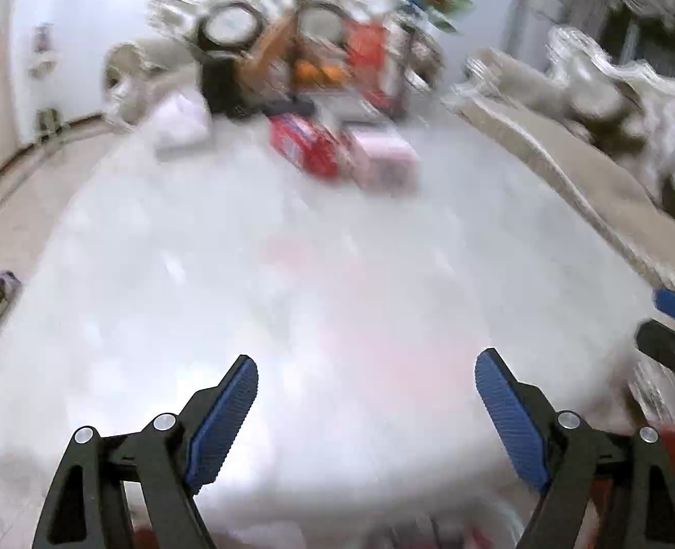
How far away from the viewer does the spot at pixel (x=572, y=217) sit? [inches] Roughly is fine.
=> 14 inches or so.
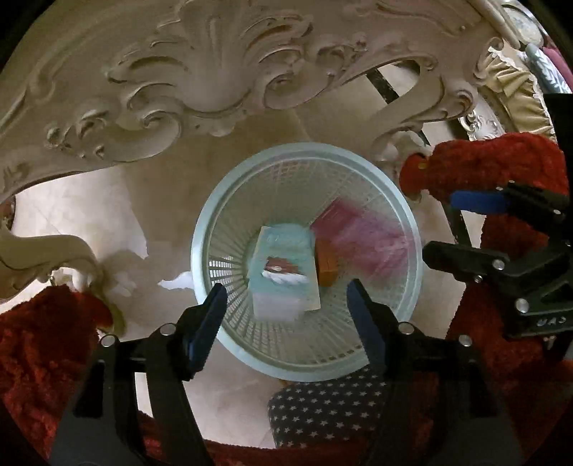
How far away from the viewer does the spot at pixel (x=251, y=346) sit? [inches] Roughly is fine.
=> 7 inches or so.
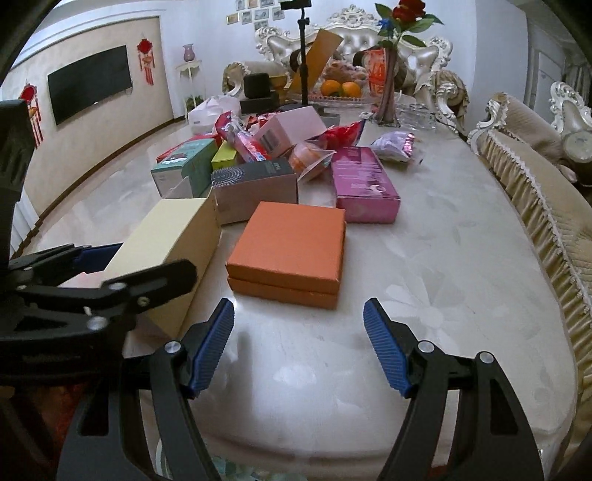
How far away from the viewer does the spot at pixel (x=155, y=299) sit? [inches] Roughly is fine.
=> 3 inches or so.
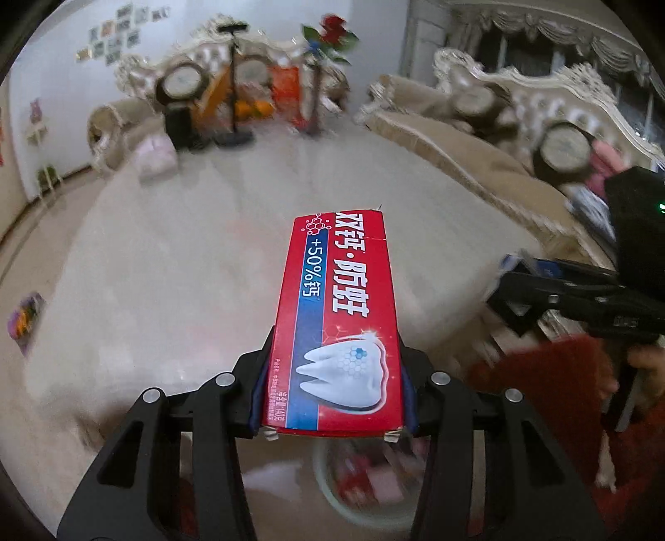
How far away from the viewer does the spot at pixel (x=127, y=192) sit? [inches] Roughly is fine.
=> 14 inches or so.
